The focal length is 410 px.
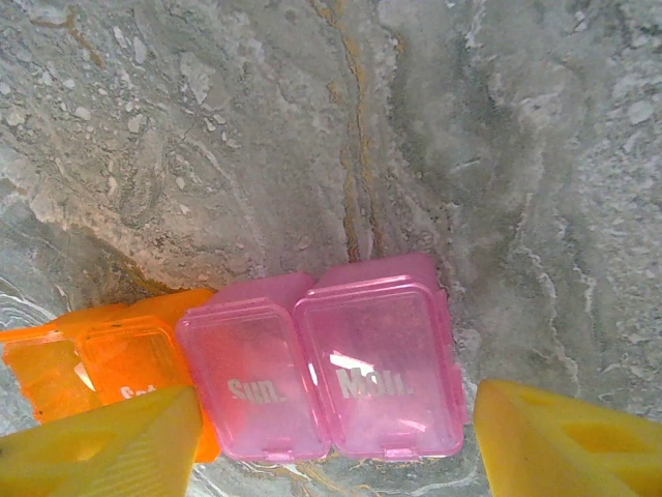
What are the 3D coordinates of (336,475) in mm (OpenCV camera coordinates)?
(1, 68, 121)

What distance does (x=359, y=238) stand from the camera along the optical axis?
97 mm

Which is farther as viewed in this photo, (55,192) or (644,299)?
(55,192)

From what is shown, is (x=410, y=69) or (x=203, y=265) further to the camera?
(x=203, y=265)

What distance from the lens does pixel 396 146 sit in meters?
0.088

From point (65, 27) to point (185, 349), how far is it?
8.4 cm

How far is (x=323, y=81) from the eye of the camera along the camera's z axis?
0.288 feet

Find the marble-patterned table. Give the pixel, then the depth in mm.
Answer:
(260, 124), 94 mm

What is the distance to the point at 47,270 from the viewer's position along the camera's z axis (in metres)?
0.124

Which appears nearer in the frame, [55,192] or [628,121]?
[628,121]

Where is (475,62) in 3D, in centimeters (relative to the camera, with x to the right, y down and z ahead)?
(2.8, -3.7, 8.0)

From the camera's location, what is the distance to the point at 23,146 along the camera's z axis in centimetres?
11.2

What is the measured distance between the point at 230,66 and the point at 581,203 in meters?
0.082

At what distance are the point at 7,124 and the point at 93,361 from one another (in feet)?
0.234

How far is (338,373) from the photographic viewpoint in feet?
0.265

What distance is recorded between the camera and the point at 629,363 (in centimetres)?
9.0

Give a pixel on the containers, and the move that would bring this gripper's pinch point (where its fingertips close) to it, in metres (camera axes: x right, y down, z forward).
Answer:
(322, 367), offset (-0.003, -0.012, -0.012)

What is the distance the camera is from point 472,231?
9.0 cm

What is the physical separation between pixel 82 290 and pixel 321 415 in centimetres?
8.6
